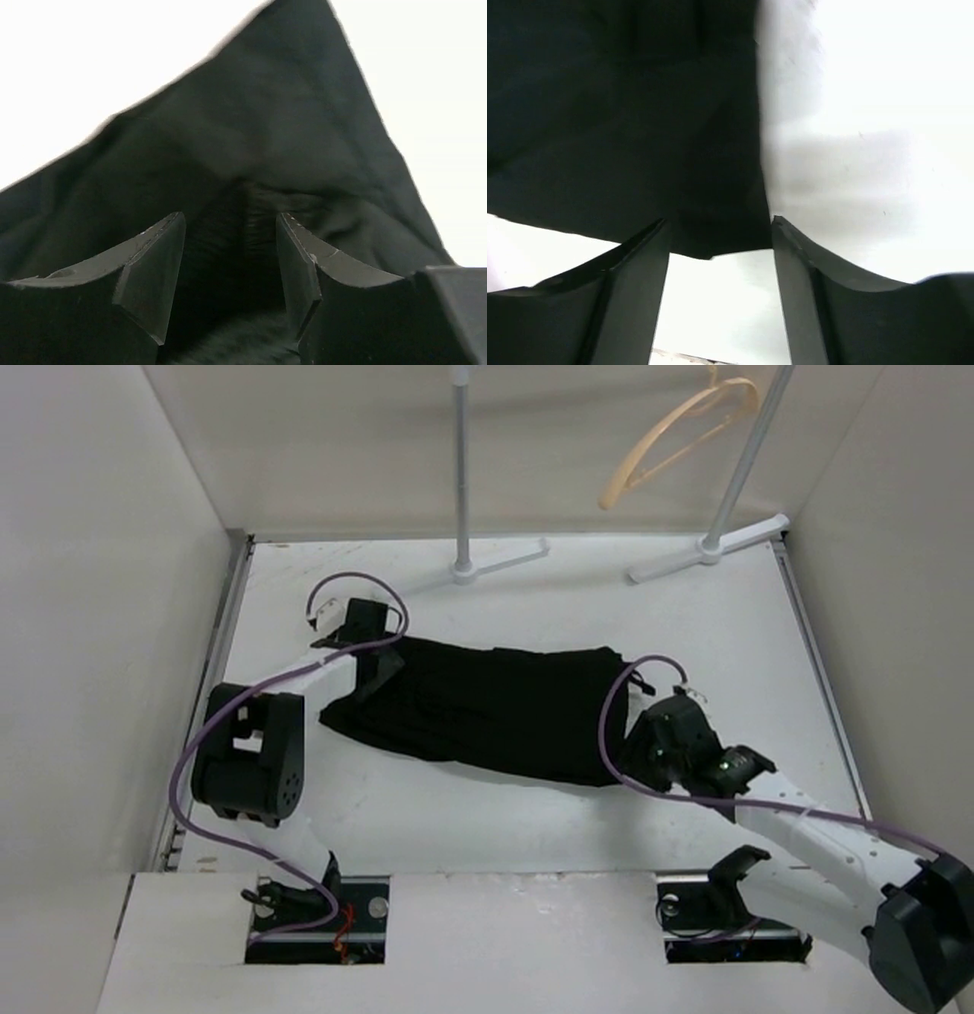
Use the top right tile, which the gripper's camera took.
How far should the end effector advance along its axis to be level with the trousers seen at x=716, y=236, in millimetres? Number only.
31
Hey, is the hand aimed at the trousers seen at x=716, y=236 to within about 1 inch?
no
